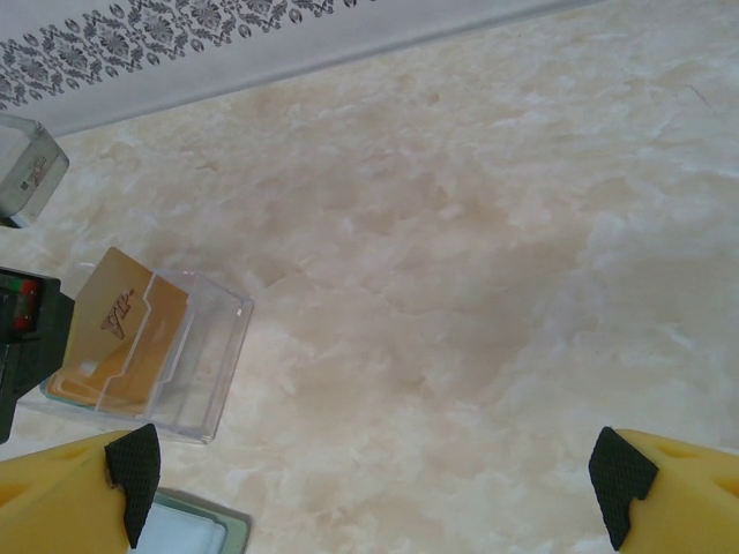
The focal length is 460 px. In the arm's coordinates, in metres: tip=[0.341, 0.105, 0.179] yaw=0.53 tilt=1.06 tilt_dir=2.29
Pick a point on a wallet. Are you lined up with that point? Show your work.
Wallet: at (191, 531)
Spot straight below the gripper: (474, 527)
Error right in the image ≈ -0.165 m
Error up in the image ≈ 0.002 m
Image right, in the arm's axes = (cos(yaw), sin(yaw)) = (cos(0.53), sin(0.53)) = (0.863, 0.506)
Image up, in the arm's axes = (-sin(yaw), cos(yaw)) = (-0.506, 0.863)
Move = error right * image right + error up * image up = -0.165 * (0.863, 0.506) + 0.002 * (-0.506, 0.863) = (-0.143, -0.082) m
New position = tip + move = (0.341, 0.105) + (-0.143, -0.082) = (0.198, 0.023) m
Length of the move = sqrt((-0.143)^2 + (-0.082)^2) = 0.165 m
Lined up (within 0.02 m)? 0.165 >= 0.02, so no
